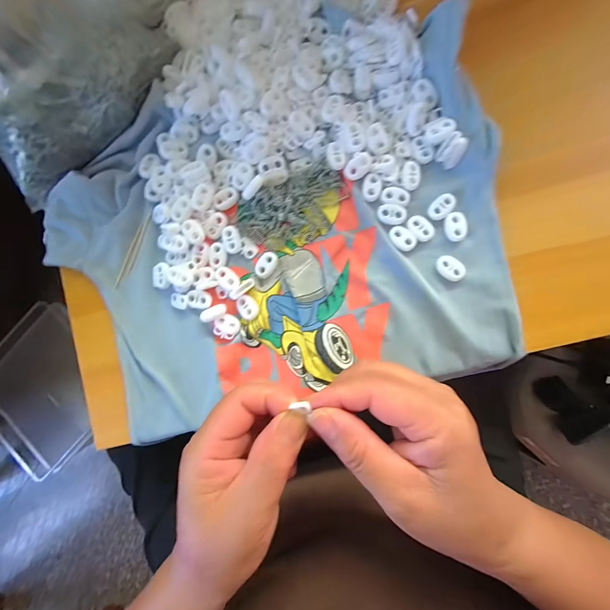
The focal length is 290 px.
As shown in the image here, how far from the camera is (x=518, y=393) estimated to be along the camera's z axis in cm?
45.3

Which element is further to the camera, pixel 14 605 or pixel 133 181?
pixel 14 605

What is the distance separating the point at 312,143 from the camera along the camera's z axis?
0.231 meters

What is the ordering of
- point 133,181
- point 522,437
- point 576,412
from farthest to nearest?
point 522,437, point 576,412, point 133,181

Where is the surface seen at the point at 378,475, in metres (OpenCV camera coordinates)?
(0.035, 0.082, 0.138)

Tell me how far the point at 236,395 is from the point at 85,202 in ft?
0.727

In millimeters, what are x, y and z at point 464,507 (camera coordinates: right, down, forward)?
(73, 93, 131)

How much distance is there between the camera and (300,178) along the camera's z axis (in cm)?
23.4

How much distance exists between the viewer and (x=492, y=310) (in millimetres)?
219

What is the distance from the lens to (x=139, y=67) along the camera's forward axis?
227mm

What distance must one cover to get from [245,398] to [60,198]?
0.811 ft

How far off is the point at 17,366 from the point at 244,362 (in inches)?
34.58

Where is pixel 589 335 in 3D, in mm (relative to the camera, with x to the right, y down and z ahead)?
(215, 23, 218)

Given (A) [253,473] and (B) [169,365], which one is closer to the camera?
(A) [253,473]

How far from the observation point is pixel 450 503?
5.16 inches

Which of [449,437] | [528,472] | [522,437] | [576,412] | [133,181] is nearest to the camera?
[449,437]

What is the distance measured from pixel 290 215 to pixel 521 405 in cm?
47.5

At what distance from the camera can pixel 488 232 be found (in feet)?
0.720

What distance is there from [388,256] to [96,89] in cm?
25.7

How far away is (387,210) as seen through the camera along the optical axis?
228 millimetres

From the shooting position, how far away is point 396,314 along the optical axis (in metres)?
0.228

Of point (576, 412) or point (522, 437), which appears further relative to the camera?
point (522, 437)

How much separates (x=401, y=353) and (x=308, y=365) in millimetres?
75
